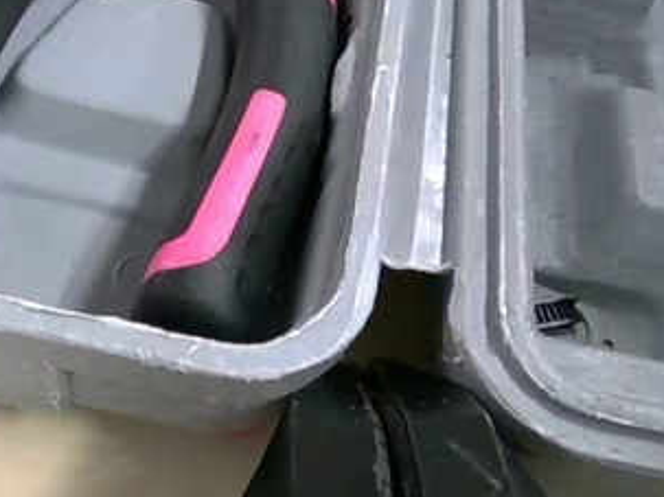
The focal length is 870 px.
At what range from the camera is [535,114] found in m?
0.121

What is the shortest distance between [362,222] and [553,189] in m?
0.039

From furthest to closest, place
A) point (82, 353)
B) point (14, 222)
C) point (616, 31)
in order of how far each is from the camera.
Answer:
point (616, 31) → point (14, 222) → point (82, 353)

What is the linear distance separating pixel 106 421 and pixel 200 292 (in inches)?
0.83

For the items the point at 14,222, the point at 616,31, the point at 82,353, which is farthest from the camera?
the point at 616,31

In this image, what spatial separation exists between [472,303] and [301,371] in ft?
0.061

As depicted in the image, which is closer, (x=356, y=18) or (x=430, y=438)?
(x=430, y=438)

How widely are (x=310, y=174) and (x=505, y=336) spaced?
0.029 m

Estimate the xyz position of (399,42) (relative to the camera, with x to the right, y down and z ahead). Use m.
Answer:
(0.008, -0.023, 0.099)

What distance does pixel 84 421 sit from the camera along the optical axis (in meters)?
0.087

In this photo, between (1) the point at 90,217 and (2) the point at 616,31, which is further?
(2) the point at 616,31

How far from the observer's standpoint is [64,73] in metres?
0.099

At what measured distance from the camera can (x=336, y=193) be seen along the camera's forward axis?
8.8 centimetres

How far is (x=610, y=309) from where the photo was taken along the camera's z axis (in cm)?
10.3

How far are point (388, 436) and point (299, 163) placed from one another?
0.099 ft

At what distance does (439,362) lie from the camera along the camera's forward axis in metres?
0.081

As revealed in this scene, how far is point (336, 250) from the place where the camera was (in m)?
0.081

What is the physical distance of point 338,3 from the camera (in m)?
0.115

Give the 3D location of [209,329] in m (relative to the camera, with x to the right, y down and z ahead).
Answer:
(-0.011, 0.007, 0.077)

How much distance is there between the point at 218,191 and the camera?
0.272ft

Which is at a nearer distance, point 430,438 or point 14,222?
point 430,438

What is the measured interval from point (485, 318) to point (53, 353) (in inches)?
1.52

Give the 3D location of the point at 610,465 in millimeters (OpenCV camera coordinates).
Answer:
(24, 19, 74)
